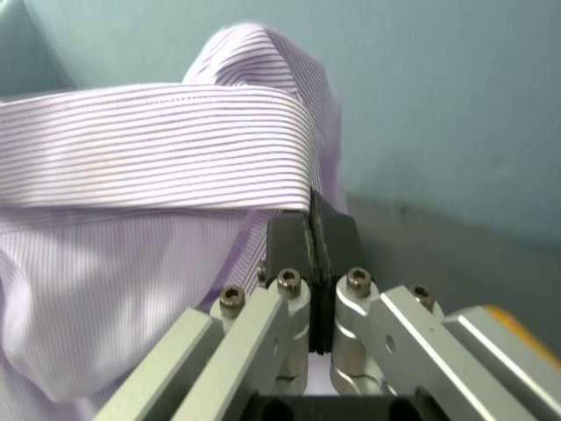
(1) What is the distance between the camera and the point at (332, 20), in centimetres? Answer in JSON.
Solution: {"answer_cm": 40.3}
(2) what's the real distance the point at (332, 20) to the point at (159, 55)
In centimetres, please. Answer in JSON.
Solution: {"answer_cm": 47.2}
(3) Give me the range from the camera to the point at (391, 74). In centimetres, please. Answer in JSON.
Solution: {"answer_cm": 38.9}
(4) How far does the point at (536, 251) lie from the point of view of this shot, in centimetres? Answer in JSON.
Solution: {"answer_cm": 33.9}
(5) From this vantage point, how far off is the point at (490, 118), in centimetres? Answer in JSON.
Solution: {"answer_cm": 34.4}
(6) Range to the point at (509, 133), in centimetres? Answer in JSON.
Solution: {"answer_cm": 33.9}
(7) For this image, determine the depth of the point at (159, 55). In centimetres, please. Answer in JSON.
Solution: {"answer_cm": 68.8}
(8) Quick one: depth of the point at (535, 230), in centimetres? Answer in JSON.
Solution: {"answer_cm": 37.0}
